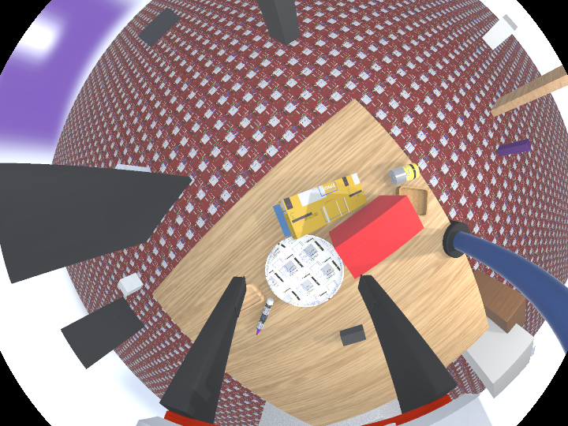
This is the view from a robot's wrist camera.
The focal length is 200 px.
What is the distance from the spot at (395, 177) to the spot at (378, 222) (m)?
0.15
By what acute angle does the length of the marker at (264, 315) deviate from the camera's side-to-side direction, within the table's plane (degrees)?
71
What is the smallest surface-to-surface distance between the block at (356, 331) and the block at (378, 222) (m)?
0.20
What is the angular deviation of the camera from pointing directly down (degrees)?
10
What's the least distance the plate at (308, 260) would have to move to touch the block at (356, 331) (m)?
0.11
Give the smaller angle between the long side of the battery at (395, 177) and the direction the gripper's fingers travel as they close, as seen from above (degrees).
18
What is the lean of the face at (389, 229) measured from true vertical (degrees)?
90
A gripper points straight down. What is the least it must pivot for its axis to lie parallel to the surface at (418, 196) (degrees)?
90
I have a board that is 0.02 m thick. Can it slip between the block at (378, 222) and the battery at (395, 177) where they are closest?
Yes
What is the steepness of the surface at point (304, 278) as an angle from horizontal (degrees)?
0
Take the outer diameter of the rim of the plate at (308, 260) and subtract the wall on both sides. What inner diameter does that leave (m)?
0.17
